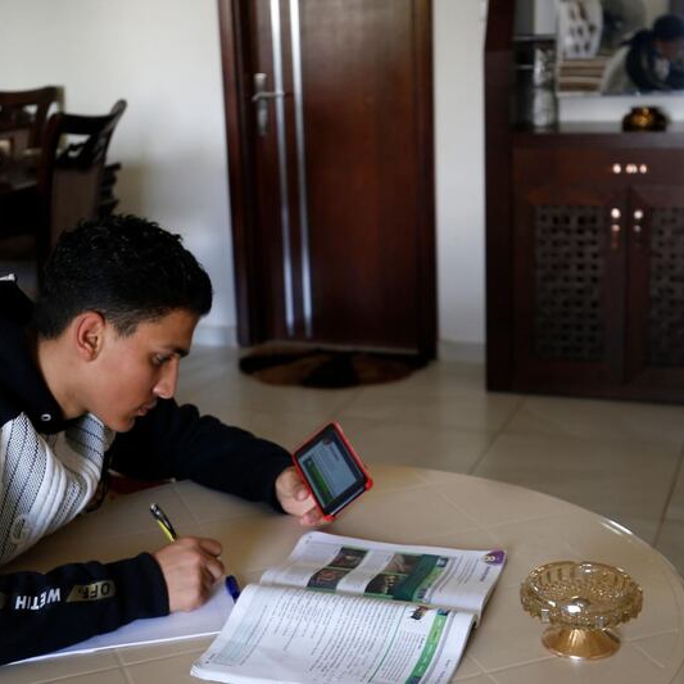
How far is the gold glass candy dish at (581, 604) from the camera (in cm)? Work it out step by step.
Opposite edges: (520, 601), (643, 601)
Physical span ≈ 13.0 cm
Apparent span = 643 − 520 = 123 px
Focal length ≈ 1160 px
Depth = focal length × physical span ÷ apparent span = 1160 × 13.0 ÷ 123 = 122.6 cm
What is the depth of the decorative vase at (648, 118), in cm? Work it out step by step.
Opposite edges: (621, 120), (669, 120)
Physical span ≈ 14.8 cm
Apparent span = 669 − 621 = 48 px
Depth = focal length × physical span ÷ apparent span = 1160 × 14.8 ÷ 48 = 357.7 cm
